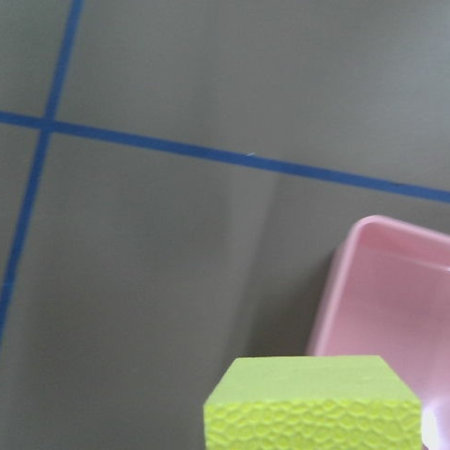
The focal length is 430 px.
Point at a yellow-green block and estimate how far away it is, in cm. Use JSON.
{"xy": [282, 402], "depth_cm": 13.2}
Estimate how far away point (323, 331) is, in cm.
27.6
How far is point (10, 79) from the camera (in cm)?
38.2
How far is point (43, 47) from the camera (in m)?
0.385
